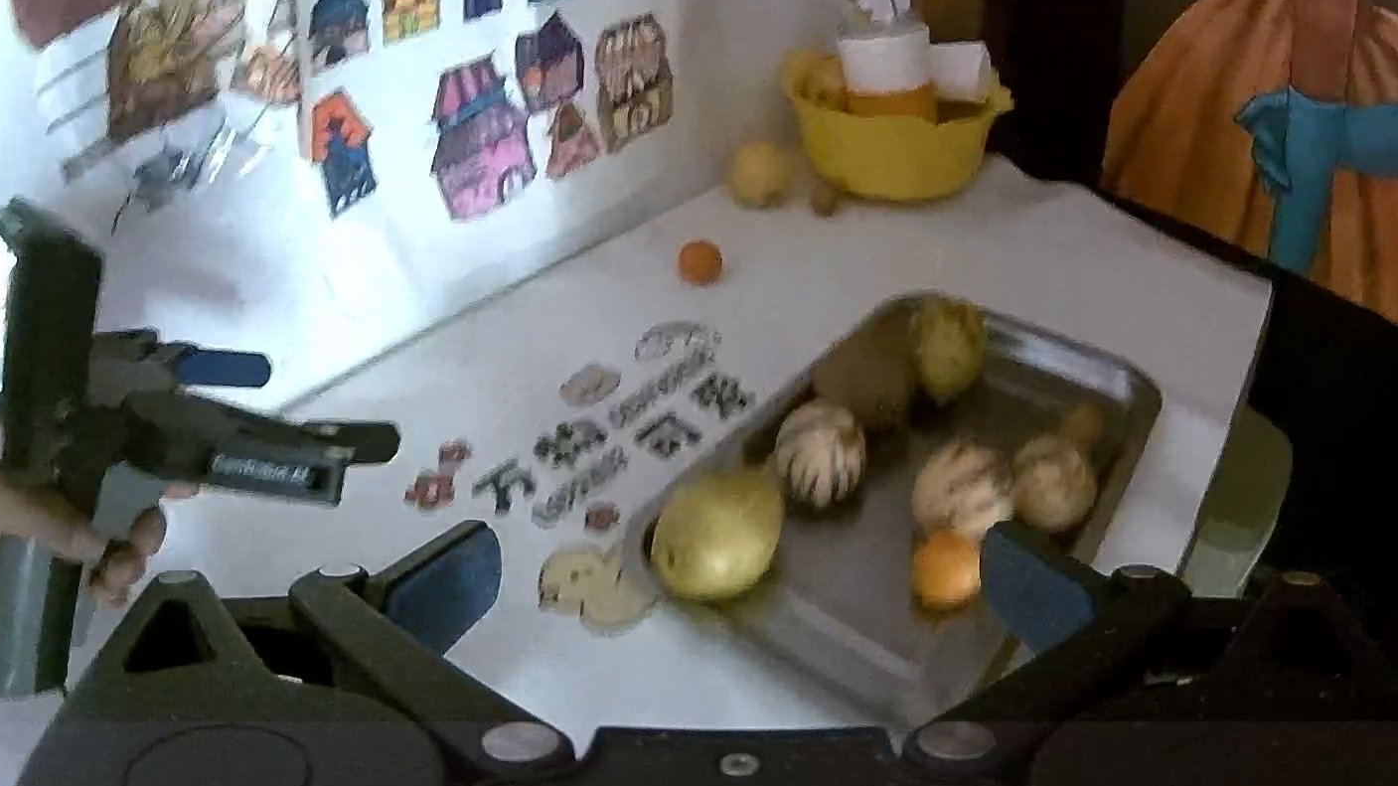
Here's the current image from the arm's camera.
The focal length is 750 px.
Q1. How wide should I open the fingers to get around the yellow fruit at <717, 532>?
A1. 56 millimetres

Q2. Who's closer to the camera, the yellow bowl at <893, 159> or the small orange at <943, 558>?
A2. the small orange

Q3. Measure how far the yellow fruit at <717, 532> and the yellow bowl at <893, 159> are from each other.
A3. 392 millimetres

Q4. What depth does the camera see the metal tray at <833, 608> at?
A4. 336 millimetres

